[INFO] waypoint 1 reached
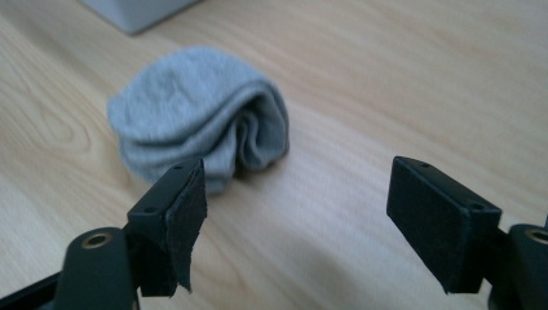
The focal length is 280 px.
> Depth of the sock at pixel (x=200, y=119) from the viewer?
roughly 121 mm
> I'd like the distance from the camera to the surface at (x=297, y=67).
roughly 199 mm
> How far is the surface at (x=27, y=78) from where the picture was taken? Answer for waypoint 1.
roughly 186 mm
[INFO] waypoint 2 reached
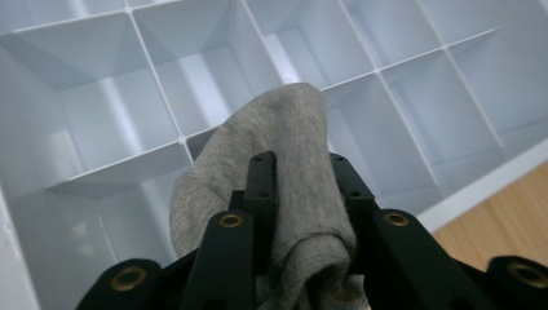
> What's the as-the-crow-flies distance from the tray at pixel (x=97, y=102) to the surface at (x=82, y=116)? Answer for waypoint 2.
roughly 13 mm
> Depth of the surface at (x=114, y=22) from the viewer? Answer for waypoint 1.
roughly 210 mm
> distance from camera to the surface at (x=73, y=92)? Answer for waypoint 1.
roughly 181 mm
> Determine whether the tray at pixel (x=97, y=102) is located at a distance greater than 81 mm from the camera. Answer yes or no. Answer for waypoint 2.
yes
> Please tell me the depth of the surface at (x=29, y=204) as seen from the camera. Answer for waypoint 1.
roughly 141 mm
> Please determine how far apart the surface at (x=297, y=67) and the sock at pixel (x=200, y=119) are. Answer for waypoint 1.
roughly 103 mm
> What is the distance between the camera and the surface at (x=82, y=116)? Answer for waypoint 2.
roughly 174 mm
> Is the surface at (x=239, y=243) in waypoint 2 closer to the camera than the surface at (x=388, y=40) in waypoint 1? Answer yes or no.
yes
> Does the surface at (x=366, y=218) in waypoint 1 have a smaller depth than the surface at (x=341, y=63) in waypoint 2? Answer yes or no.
yes
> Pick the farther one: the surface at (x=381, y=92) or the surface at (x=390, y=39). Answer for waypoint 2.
the surface at (x=390, y=39)
